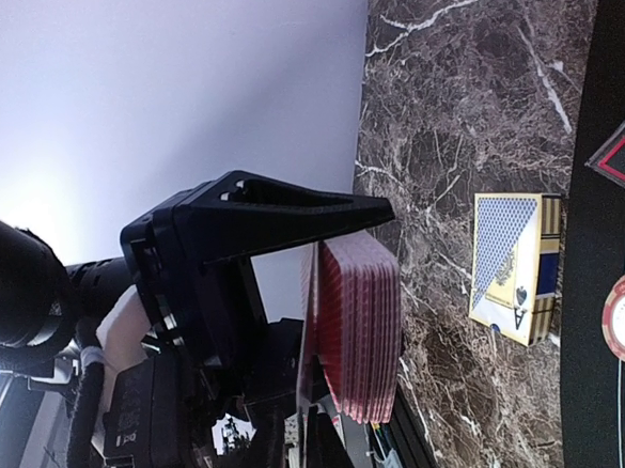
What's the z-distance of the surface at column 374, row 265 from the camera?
4 inches.
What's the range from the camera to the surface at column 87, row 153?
19 inches.
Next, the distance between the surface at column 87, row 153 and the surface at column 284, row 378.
20 inches.
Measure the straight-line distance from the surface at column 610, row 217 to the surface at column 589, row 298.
2 inches.
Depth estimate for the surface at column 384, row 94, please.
17 inches.
